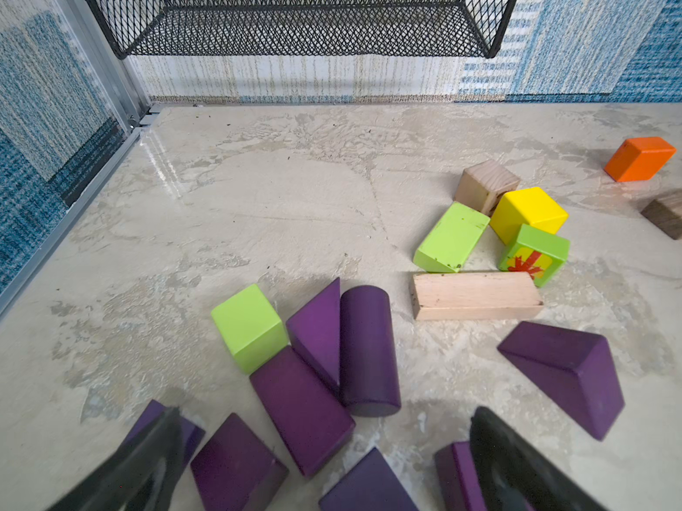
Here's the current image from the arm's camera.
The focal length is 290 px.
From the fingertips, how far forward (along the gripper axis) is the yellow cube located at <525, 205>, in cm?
Approximately 13.3 cm
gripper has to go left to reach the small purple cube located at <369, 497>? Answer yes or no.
No
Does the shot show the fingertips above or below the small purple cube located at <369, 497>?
Above
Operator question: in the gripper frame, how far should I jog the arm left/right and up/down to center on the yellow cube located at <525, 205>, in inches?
Right: 5.4 in; up: 1.0 in
